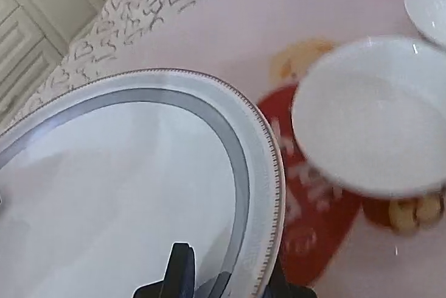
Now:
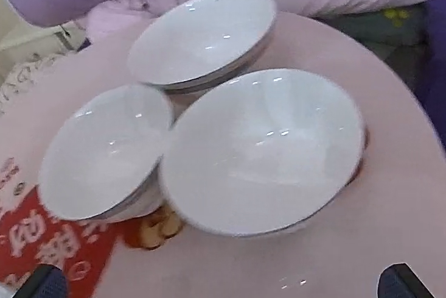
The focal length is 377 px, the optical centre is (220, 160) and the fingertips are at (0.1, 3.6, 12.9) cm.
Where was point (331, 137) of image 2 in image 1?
out of view
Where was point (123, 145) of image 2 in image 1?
[395, 107]
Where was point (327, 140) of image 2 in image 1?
out of view
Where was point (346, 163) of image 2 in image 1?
out of view
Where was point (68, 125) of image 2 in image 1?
[329, 64]
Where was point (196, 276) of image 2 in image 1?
out of view
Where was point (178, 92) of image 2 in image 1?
out of view
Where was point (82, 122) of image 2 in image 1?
[348, 66]
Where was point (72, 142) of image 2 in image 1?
[331, 85]
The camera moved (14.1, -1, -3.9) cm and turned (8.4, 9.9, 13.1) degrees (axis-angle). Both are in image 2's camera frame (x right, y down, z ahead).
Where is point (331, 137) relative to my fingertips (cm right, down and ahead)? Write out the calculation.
In image 1: out of view, so can't triangulate
Depth by eye ≈ 21.5 cm
Right of the camera ≈ 6.6 cm
Down from the camera ≈ -1.4 cm
Offset = (right, down, depth) − fingertips = (6.6, -1.4, 21.5) − (0.1, 3.6, 12.9) = (6.5, -5.0, 8.6) cm
Would the fingertips close on that exact spot? no
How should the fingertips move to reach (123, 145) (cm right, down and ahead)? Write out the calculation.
In image 1: (395, 107)
Lens distortion: noticeable, but triangulation still works here
Without the rotation = (395, 107) rotated by (-8.4, -9.9, -13.1) degrees = (310, 135)
Shift in x = 310 − 123 = 187 px
Pixels from centre = 310 − 220 = 90 px
Depth = (focal length × move right − pixels from centre × move ahead) ÷ shift = (377 × 14.1 − 90 × (-3.9)) ÷ 187 = (5315.7 − (-351)) ÷ 187 = 5666.7 ÷ 187 = 30.3 cm
Right of the camera = (x − centre x) × depth ÷ focal length = (123 − 220) × 30.3 ÷ 377 = -7.8 cm
Down from the camera = (y − centre y) × depth ÷ focal length = (145 − 160) × 30.3 ÷ 377 = -1.2 cm
Offset = (right, down, depth) − fingertips = (-7.8, -1.2, 30.3) − (0.1, 3.6, 12.9) = (-7.9, -4.8, 17.4) cm
Would the fingertips close on that exact spot? no
